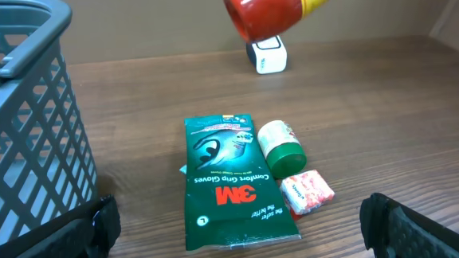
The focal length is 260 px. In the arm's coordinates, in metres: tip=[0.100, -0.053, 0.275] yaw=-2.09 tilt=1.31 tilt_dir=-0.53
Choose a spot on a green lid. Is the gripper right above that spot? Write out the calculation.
Green lid: pixel (286, 159)
Where the gripper would land: below the image
Gap right in the image ≈ 0.084 m
Gap up in the image ≈ 0.221 m
Image right, in the arm's axes = (cos(yaw), sin(yaw)) = (cos(-2.09), sin(-2.09)) = (-0.496, -0.868)
Image up, in the arm's axes = (-sin(yaw), cos(yaw)) = (0.868, -0.496)
Move = gap right * image right + gap up * image up = 0.084 * (-0.496, -0.868) + 0.221 * (0.868, -0.496) = (0.150, -0.183) m
New position = tip + move = (0.100, -0.053) + (0.150, -0.183) = (0.250, -0.236) m
Distance to move = sqrt(0.150^2 + (-0.183)^2) = 0.237 m
Lined up (within 0.02 m)? 0.237 >= 0.02, so no
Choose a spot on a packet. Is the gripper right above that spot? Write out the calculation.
Packet: pixel (237, 213)
Where the gripper would land: below the image
Gap right in the image ≈ 0.005 m
Gap up in the image ≈ 0.122 m
Image right, in the arm's axes = (cos(yaw), sin(yaw)) = (cos(-2.09), sin(-2.09)) = (-0.496, -0.868)
Image up, in the arm's axes = (-sin(yaw), cos(yaw)) = (0.868, -0.496)
Move = gap right * image right + gap up * image up = 0.005 * (-0.496, -0.868) + 0.122 * (0.868, -0.496) = (0.103, -0.065) m
New position = tip + move = (0.100, -0.053) + (0.103, -0.065) = (0.203, -0.118) m
Distance to move = sqrt(0.103^2 + (-0.065)^2) = 0.122 m
Lined up (within 0.02 m)? 0.122 >= 0.02, so no
